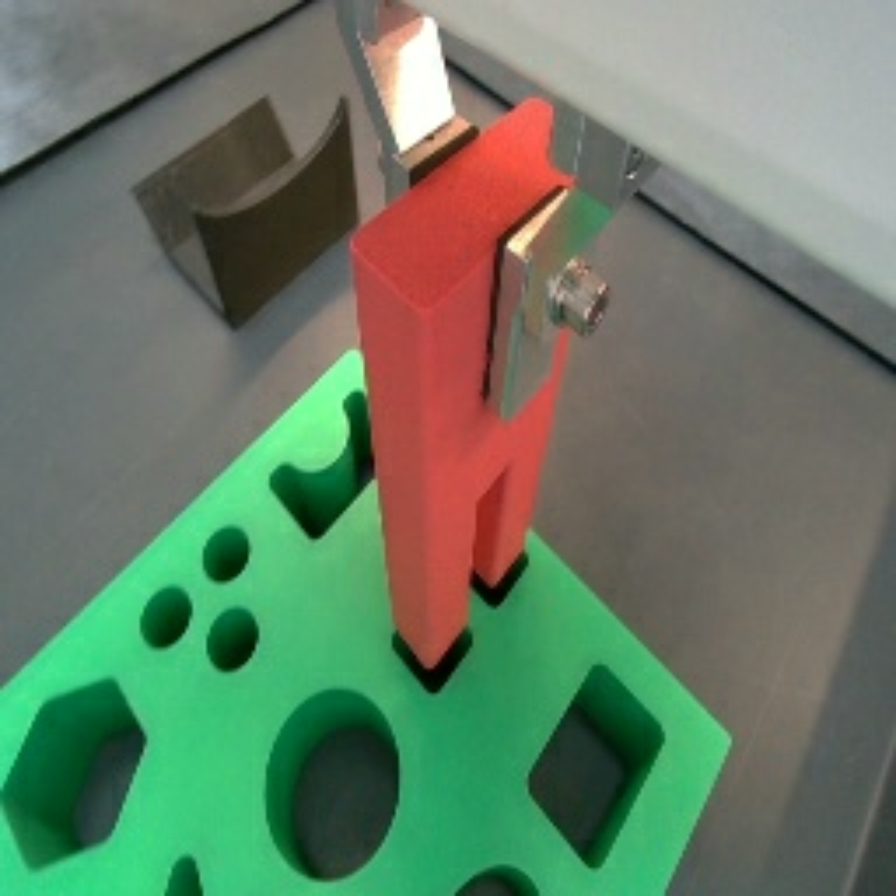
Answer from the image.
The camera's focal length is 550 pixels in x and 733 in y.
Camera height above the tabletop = 28.0cm
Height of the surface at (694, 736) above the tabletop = 4.9cm
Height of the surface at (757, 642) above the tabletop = 0.0cm
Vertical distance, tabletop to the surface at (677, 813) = 4.9cm
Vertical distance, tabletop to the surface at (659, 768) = 5.0cm
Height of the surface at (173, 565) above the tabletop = 4.9cm
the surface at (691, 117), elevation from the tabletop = 24.2cm
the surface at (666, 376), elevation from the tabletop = 0.0cm
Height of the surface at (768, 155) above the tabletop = 24.2cm
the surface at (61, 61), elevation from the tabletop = 3.7cm
